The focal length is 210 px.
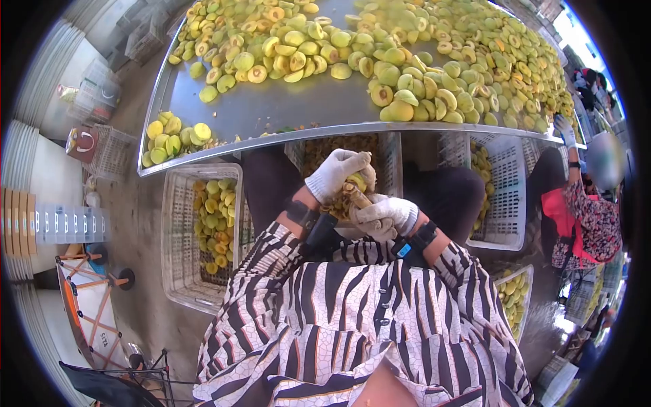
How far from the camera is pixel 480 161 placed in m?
0.753

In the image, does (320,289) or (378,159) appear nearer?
(320,289)

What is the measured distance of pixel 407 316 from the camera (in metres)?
0.226

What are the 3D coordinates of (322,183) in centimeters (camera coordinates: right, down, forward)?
(0.8, -4.0, 37.4)

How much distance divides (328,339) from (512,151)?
1.054 m

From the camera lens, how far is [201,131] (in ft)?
1.564

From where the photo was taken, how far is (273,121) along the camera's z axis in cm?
50.2

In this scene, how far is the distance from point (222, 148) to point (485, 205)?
3.650 feet

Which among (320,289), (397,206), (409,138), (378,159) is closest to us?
(320,289)

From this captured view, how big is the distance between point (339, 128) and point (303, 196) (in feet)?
0.589

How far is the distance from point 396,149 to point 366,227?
356 millimetres

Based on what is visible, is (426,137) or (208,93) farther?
(426,137)

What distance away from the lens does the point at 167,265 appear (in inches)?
25.12

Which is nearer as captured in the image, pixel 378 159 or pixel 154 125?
pixel 154 125

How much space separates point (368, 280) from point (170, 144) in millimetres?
612

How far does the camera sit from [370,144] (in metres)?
0.837

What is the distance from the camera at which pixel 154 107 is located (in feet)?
1.709

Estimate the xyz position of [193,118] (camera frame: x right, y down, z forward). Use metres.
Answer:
(-0.396, -0.275, 0.536)

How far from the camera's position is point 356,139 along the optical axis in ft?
2.649

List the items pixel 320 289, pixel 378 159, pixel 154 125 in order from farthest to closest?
pixel 378 159, pixel 154 125, pixel 320 289

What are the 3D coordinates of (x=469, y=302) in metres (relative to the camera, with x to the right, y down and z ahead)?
(0.242, 0.156, 0.242)

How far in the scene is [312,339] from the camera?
0.627 ft

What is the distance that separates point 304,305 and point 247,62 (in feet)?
1.955
